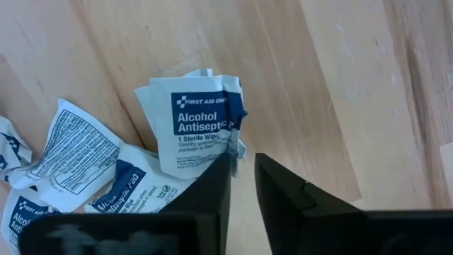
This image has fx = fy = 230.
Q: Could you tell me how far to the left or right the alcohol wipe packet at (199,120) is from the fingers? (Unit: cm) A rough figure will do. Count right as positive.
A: -2
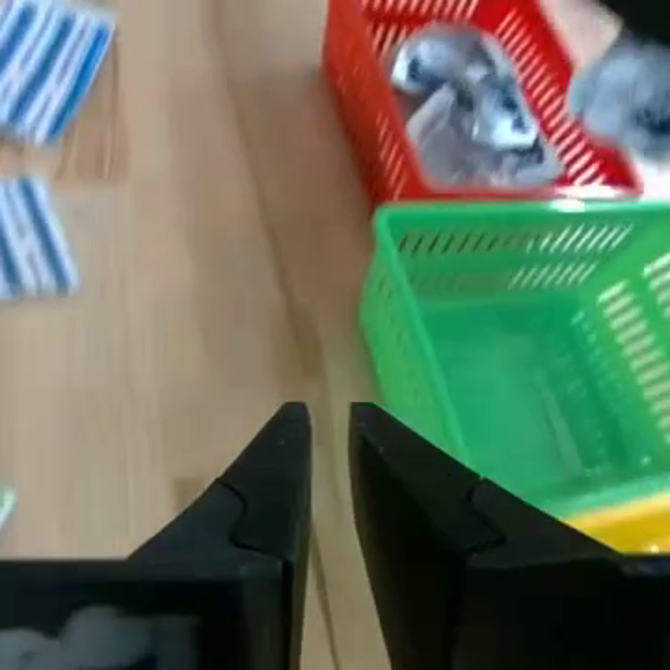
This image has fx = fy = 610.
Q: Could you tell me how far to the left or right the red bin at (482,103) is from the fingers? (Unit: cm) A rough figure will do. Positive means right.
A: +8
